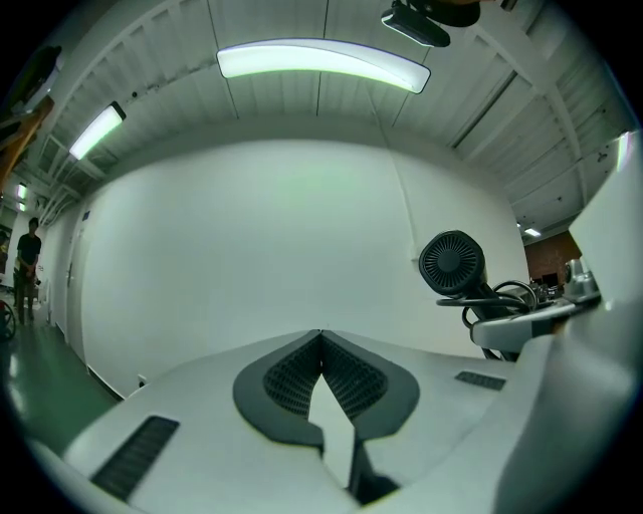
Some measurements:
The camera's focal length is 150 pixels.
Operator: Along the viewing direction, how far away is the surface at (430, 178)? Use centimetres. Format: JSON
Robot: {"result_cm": 100.3}
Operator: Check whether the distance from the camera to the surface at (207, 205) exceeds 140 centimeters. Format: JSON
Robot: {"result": false}
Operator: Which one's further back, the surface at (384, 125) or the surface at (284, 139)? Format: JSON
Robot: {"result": "surface at (384, 125)"}
